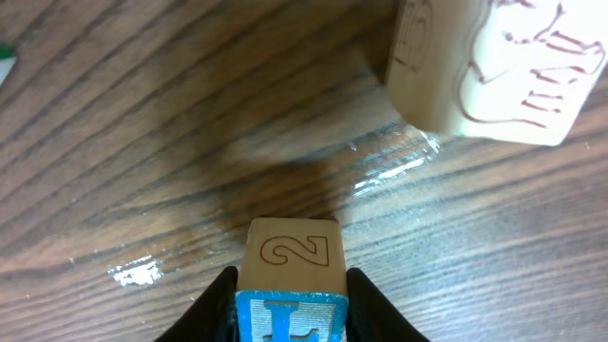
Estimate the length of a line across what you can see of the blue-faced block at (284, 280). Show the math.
Actual size ≈ 2.9 cm
Edges: (238, 280), (345, 280)
Size in pixels = 345 − 238 = 107 px
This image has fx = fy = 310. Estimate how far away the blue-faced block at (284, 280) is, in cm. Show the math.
Depth = focal length × actual size / size in pixels = 310 × 2.9 / 107 = 8.4 cm
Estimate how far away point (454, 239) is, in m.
0.110
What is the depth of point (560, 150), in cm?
9.2
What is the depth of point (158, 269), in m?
0.123
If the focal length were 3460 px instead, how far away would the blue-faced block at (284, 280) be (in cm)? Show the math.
Depth = focal length × actual size / size in pixels = 3460 × 2.9 / 107 = 93.8 cm
